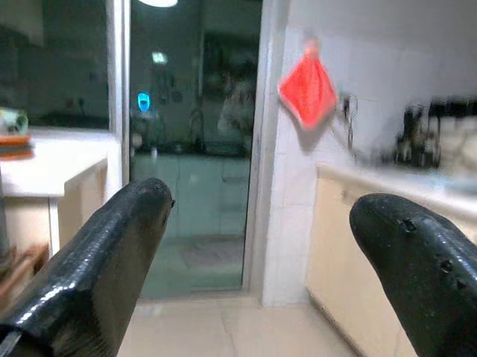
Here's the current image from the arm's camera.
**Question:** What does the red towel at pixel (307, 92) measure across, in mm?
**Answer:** around 200 mm

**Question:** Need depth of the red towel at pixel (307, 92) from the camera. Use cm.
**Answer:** around 120.7 cm

